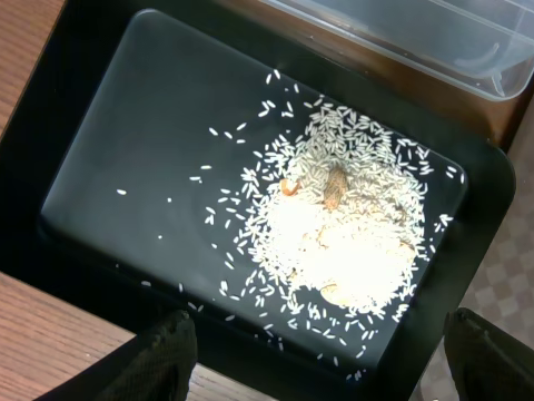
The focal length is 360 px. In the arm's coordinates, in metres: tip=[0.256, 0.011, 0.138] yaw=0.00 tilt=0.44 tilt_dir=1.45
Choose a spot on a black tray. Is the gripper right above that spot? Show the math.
Black tray: pixel (61, 257)
Spot straight below the gripper: (303, 247)
Offset right in the picture ≈ -0.158 m
Offset up in the picture ≈ -0.008 m
Picture right, in the arm's axes = (cos(yaw), sin(yaw)) = (cos(0.00), sin(0.00)) = (1.000, 0.000)
Picture up, in the arm's axes = (-sin(yaw), cos(yaw)) = (0.000, 1.000)
Move = offset right * picture right + offset up * picture up = -0.158 * (1.000, 0.000) + (-0.008) * (0.000, 1.000) = (-0.158, -0.008) m
Goal = tip + move = (0.256, 0.011) + (-0.158, -0.008) = (0.098, 0.003) m
Distance to move = sqrt((-0.158)^2 + (-0.008)^2) = 0.158 m
Lined up (within 0.02 m)? 0.158 >= 0.02, so no
